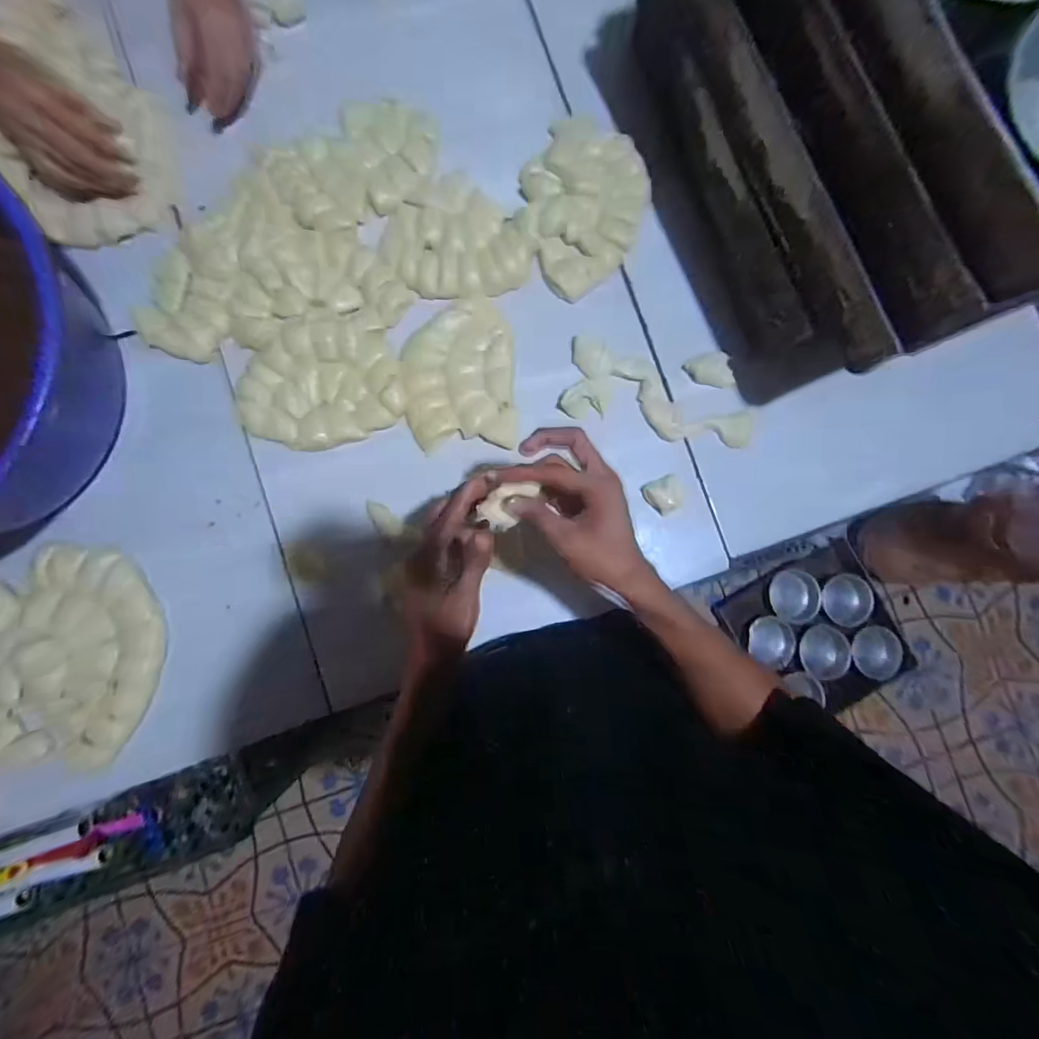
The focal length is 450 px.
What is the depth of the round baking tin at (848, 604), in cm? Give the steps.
Opposite edges: (848, 573), (848, 629)
True size ≈ 17.7 cm
Size in the image = 629 - 573 = 56 px
Depth = focal length * true size / size in the image = 450 * 17.7 / 56 = 142.2 cm
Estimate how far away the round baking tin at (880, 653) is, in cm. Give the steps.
Opposite edges: (878, 625), (878, 682)
True size ≈ 17.7 cm
Size in the image = 682 - 625 = 57 px
Depth = focal length * true size / size in the image = 450 * 17.7 / 57 = 139.7 cm
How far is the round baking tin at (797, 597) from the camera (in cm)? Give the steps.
Opposite edges: (794, 569), (794, 626)
True size ≈ 18.1 cm
Size in the image = 626 - 569 = 57 px
Depth = focal length * true size / size in the image = 450 * 18.1 / 57 = 142.9 cm
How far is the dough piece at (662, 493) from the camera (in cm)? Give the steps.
Opposite edges: (644, 500), (681, 482)
True size ≈ 4.9 cm
Size in the image = sqrt((681 - 644)^2 + (500 - 482)^2) = 41 px
Depth = focal length * true size / size in the image = 450 * 4.9 / 41 = 53.8 cm
